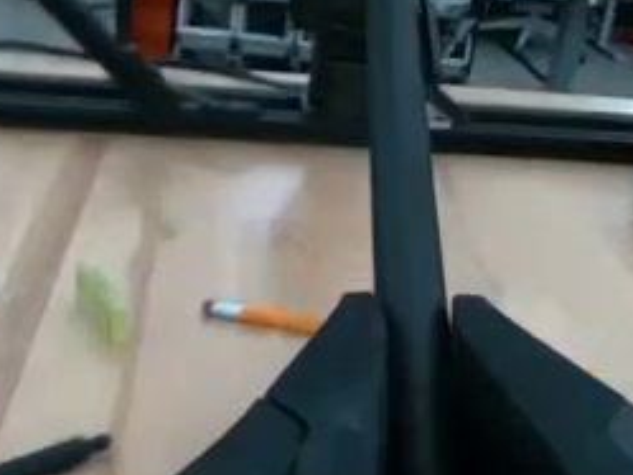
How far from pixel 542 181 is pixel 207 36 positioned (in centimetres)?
168.0

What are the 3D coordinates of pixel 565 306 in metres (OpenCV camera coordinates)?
(0.136, 0.037, 0.451)

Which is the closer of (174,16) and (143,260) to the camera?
(143,260)

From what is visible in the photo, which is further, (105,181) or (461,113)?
(461,113)

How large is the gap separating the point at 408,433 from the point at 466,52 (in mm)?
2200

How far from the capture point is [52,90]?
0.624 meters

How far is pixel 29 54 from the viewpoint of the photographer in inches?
28.44

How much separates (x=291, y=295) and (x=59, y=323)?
0.115 meters

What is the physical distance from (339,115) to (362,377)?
1.831 feet

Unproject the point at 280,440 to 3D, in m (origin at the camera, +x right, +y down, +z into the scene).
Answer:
(-0.003, 0.016, 0.068)

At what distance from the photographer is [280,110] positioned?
0.635 m

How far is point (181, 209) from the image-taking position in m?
0.509

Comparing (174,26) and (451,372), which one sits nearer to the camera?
(451,372)

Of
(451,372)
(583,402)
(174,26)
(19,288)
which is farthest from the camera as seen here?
(174,26)

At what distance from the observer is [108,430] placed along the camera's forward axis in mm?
330

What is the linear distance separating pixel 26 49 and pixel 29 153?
0.716 ft

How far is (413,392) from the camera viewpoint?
9.4cm

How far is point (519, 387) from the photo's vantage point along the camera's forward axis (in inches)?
3.05

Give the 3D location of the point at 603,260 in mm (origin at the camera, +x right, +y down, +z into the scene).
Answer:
(177, 14, 505)

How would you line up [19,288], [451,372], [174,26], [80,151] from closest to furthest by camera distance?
[451,372] < [19,288] < [80,151] < [174,26]

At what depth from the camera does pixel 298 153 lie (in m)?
0.610

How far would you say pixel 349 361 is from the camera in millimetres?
84
